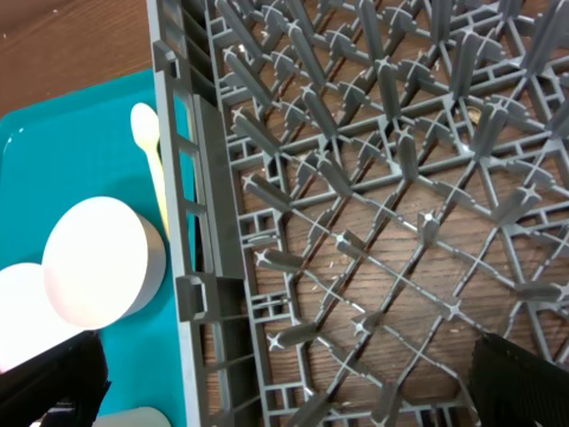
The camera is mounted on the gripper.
The white bowl located at <104, 255> is approximately 11.6cm in width.
